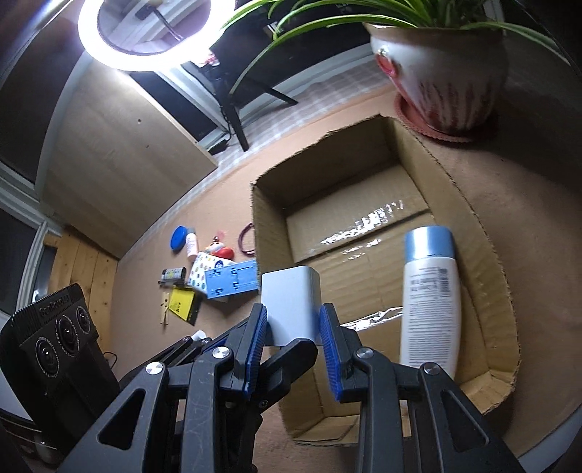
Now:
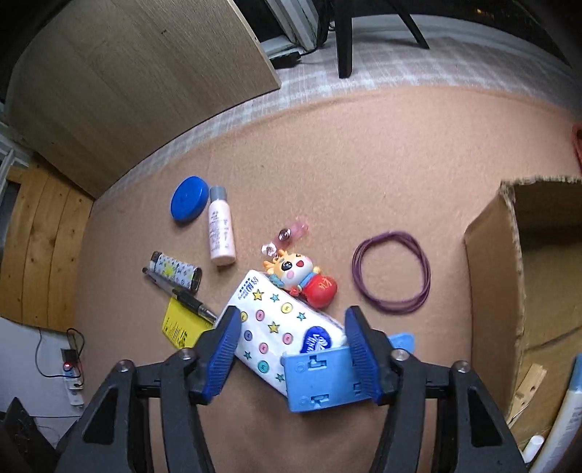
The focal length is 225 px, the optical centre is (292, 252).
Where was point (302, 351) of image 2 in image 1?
[212, 270]
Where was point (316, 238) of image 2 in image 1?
[227, 237]
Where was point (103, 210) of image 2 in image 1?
[127, 263]
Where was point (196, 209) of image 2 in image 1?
[182, 241]
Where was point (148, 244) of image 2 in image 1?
[160, 268]
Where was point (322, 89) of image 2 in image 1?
[235, 162]
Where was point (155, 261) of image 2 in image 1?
[164, 274]
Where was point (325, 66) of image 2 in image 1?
[239, 145]
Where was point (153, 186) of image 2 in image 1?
[160, 238]
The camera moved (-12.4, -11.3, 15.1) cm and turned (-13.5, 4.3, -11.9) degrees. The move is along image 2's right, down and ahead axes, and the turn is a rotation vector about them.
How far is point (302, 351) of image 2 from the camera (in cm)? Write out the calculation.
Match in image 1: (212, 270)
Lens distortion: too large to triangulate
Estimated depth ~ 11.2 cm
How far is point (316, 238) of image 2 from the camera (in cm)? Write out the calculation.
Match in image 1: (227, 237)
Lens distortion: small
With the camera's turn undone = (227, 237) rotated by (13.5, -4.3, 11.9) degrees = (215, 165)
Parallax in x = 215 - 316 = -101 px
Pixels from centre = 215 - 292 = -77 px
Depth = (focal length * move right - pixels from centre * move ahead) / parallax = (225 * (-12.4) - (-77) * 15.1) / (-101) = (-2790 - (-1162.7)) / (-101) = -1627.3 / (-101) = 16.1 cm
